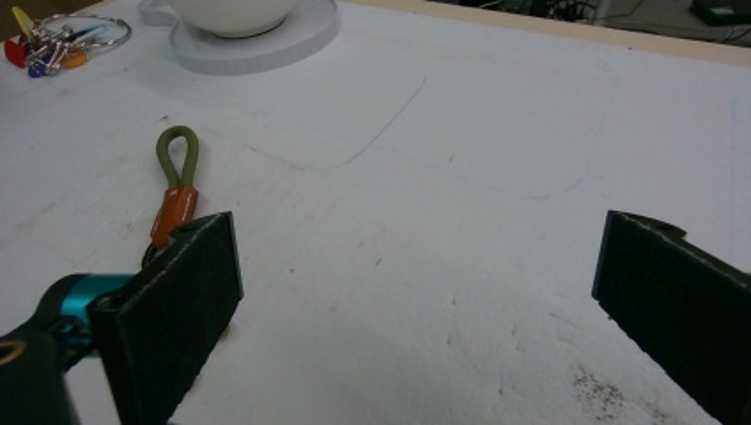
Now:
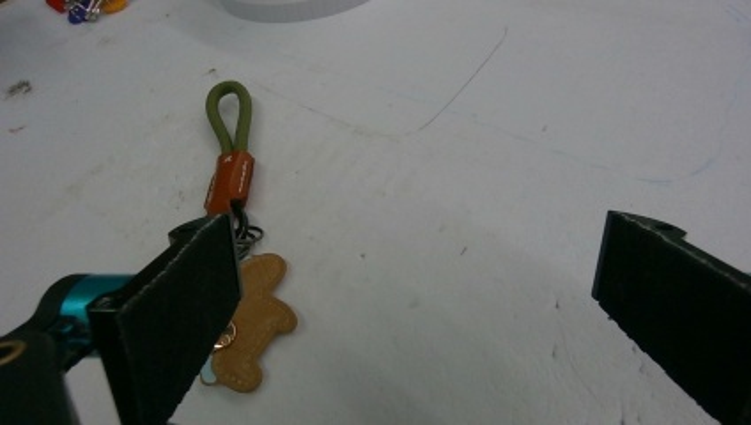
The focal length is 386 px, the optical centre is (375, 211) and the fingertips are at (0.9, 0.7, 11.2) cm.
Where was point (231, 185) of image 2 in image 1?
[175, 214]
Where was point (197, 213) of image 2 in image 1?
[143, 241]
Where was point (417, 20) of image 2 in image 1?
[349, 72]
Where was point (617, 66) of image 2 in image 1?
[511, 106]
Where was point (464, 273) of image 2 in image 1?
[378, 280]
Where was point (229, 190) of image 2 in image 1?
[173, 219]
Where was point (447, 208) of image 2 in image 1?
[366, 227]
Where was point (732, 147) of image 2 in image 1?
[596, 169]
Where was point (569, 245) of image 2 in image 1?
[465, 252]
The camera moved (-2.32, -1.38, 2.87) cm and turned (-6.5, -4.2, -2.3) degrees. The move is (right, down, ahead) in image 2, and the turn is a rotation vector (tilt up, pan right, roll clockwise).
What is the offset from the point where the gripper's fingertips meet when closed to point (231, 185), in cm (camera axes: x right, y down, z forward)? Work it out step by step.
Match in image 1: (175, 214)
Lens distortion: small
Without the rotation = (175, 214) rotated by (6.5, 4.2, 2.3) degrees = (209, 163)
Disparity in x = 209 - 231 = -22 px
Pixels from centre = 209 - 375 = -166 px
Depth = (focal length × move right - pixels from centre × move ahead) / disparity = (386 × (-2.32) - (-166) × 2.87) / (-22) = (-895.52 - (-476.42)) / (-22) = -419.1 / (-22) = 19.1 cm
Right of the camera = (x - centre x) × depth / focal length = (231 - 375) × 19.1 / 386 = -7.1 cm
Down from the camera = (y - centre y) × depth / focal length = (185 - 211) × 19.1 / 386 = -1.3 cm
From the fingertips = (right, down, depth) - fingertips = (-7.1, -1.3, 19.1) - (0.9, 0.7, 11.2) = (-8.0, -2.0, 7.9) cm
Between the fingers? no
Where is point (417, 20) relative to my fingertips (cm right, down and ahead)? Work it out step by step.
Match in image 1: (349, 72)
Lens distortion: small
Without the rotation = (349, 72) rotated by (6.5, 4.2, 2.3) degrees = (384, 20)
Disparity in x = 384 - 417 = -33 px
Pixels from centre = 384 - 375 = 9 px
Depth = (focal length × move right - pixels from centre × move ahead) / disparity = (386 × (-2.32) - 9 × 2.87) / (-33) = (-895.52 - 25.83) / (-33) = -921.35 / (-33) = 27.9 cm
Right of the camera = (x - centre x) × depth / focal length = (417 - 375) × 27.9 / 386 = 3.0 cm
Down from the camera = (y - centre y) × depth / focal length = (20 - 211) × 27.9 / 386 = -13.8 cm
From the fingertips = (right, down, depth) - fingertips = (3.0, -13.8, 27.9) - (0.9, 0.7, 11.2) = (2.1, -14.5, 16.7) cm
Between the fingers? no
